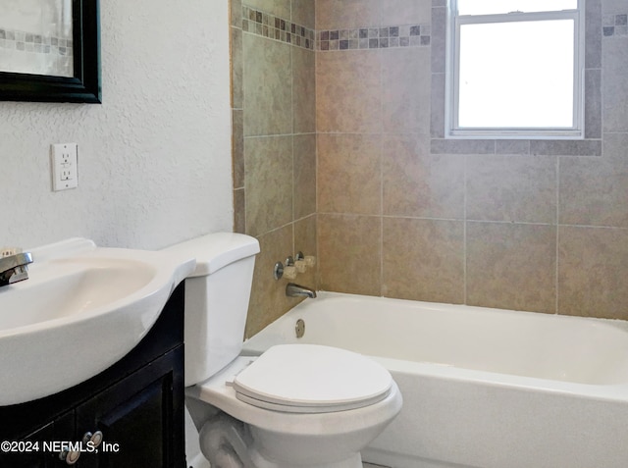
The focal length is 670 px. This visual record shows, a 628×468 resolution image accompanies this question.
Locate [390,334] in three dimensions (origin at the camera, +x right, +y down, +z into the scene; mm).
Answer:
(366, 482, 3244)

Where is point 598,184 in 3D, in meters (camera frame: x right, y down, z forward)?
(1.22, -0.21, 2.90)

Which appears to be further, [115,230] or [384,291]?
[384,291]

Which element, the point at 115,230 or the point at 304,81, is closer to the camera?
the point at 115,230

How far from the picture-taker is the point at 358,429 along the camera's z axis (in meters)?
1.88

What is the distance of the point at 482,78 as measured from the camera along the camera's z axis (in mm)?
3168

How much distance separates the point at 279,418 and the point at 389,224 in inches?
61.9

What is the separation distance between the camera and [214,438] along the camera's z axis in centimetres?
211

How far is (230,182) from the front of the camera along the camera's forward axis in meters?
2.56

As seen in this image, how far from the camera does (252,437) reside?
2102mm

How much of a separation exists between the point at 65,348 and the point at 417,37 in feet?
8.01

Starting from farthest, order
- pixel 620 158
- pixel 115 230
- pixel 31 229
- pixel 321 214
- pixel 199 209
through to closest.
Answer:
pixel 321 214 → pixel 620 158 → pixel 199 209 → pixel 115 230 → pixel 31 229

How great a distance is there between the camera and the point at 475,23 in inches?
123

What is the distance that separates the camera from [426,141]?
316 centimetres

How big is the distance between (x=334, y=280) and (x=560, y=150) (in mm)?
1246

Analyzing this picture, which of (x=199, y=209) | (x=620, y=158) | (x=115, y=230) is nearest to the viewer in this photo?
(x=115, y=230)

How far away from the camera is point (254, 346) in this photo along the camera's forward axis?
2.65 m

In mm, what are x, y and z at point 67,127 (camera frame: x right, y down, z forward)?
(-623, -270, 1700)

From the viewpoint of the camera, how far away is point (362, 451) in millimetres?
2580

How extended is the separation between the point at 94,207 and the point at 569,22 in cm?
226

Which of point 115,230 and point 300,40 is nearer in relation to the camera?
point 115,230

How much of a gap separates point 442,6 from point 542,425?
73.5 inches

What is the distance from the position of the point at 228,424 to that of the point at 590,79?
6.71ft
